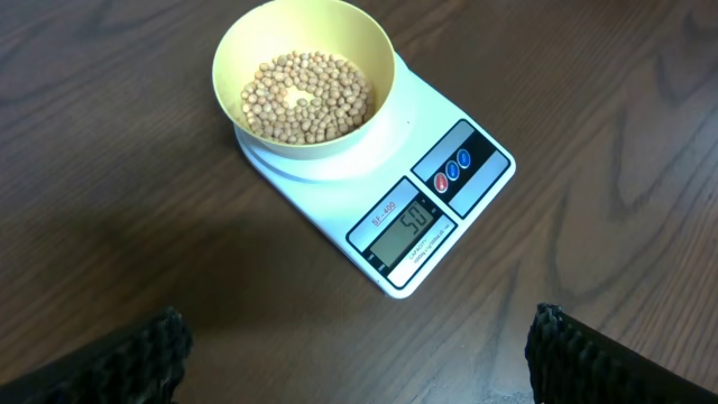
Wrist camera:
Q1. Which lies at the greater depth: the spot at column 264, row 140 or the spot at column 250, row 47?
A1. spot at column 250, row 47

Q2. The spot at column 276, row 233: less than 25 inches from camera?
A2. Yes.

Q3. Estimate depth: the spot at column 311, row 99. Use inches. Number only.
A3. 10.8

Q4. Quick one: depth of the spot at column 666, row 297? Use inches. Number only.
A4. 10.9

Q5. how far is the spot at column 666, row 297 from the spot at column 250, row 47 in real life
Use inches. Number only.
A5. 14.4

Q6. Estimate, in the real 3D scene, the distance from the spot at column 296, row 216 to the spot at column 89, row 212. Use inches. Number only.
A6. 6.3

